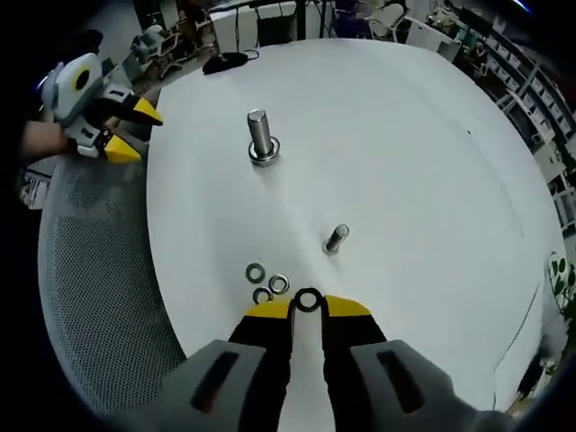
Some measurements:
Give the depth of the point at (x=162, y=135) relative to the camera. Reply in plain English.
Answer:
In camera coordinates, the point at (x=162, y=135) has a depth of 25.2 cm.
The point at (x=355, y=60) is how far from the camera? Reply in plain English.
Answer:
Measured from the camera, the point at (x=355, y=60) is 33.6 cm away.
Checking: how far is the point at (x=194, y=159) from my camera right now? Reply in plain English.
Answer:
As far as I can tell, the point at (x=194, y=159) is 22.6 cm from the camera.
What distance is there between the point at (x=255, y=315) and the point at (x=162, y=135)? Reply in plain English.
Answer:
A straight line from the point at (x=255, y=315) to the point at (x=162, y=135) would be 34.2 cm long.
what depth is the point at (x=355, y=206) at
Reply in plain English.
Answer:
The depth at the point at (x=355, y=206) is 20.0 cm.
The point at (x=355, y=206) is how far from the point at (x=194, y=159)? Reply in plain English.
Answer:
The vector from the point at (x=194, y=159) to the point at (x=355, y=206) has a length of 21.7 cm.
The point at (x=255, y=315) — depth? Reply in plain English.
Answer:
The range from the camera to the point at (x=255, y=315) is 8.1 cm.
